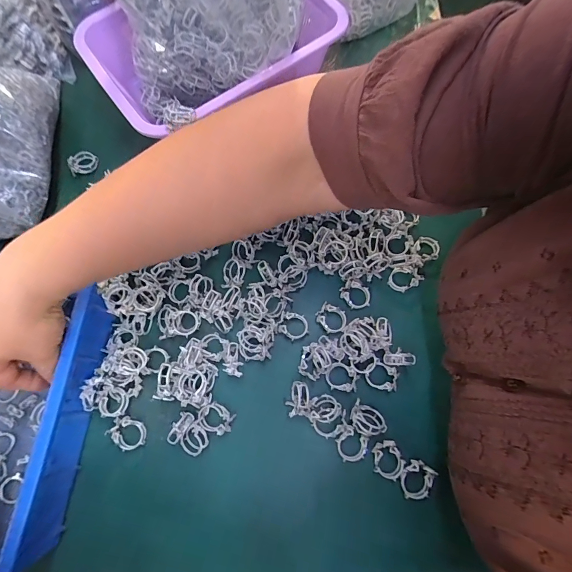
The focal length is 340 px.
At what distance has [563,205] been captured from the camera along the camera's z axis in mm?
170

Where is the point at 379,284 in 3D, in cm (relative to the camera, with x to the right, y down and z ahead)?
(9.9, -0.2, 35.6)

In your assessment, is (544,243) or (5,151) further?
(5,151)

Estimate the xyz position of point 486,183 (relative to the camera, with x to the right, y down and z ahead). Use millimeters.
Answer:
(114, -59, 192)

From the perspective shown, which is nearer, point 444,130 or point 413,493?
point 444,130

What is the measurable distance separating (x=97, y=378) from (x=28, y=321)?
96mm

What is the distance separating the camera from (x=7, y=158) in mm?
343

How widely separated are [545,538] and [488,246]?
16.6 centimetres

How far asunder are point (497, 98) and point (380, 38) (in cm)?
40.3

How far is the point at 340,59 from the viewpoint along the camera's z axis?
0.47 m

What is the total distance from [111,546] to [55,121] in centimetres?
44.9

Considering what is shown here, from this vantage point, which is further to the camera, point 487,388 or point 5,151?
point 5,151

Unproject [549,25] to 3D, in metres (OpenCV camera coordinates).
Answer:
(0.118, -0.116, 0.151)

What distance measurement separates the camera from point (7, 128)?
1.100 ft

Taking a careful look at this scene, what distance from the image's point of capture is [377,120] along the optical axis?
175 mm

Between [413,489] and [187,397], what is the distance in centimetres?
21.6

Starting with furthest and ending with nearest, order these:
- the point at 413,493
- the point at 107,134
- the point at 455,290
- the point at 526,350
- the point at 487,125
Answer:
1. the point at 107,134
2. the point at 413,493
3. the point at 455,290
4. the point at 526,350
5. the point at 487,125

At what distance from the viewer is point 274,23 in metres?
0.34

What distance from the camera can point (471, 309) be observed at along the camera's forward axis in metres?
0.25

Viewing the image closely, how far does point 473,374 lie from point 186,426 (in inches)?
9.49

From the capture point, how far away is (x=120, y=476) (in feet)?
1.00

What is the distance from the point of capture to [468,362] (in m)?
0.26

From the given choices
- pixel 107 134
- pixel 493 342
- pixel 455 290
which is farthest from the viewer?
pixel 107 134
